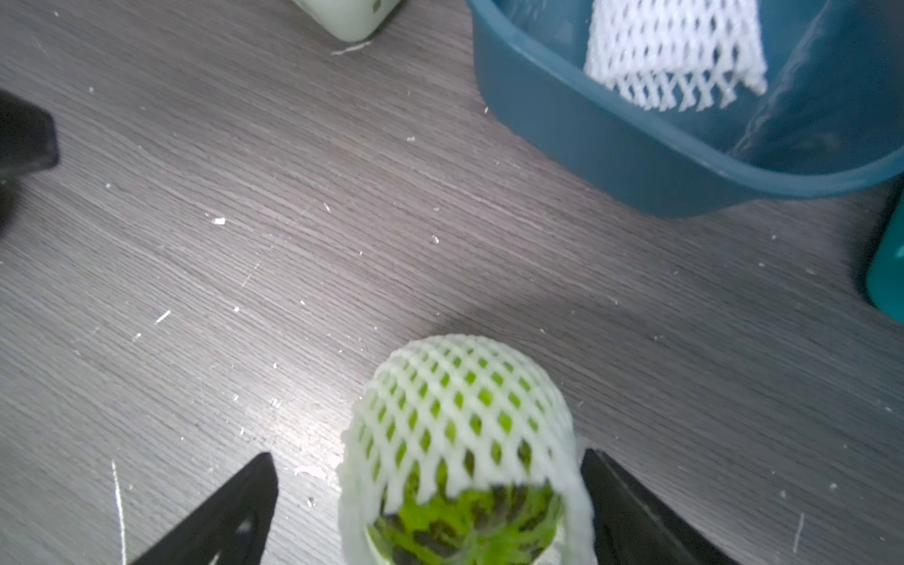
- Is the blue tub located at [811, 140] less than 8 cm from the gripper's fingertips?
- No
